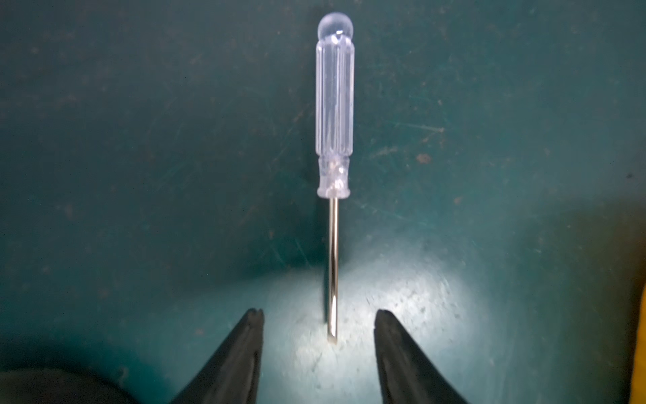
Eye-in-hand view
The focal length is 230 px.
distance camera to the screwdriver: 10.1 cm
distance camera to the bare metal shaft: 11.6 cm
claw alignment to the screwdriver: right: 0.7 cm / up: 9.8 cm
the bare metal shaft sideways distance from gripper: right: 0.7 cm
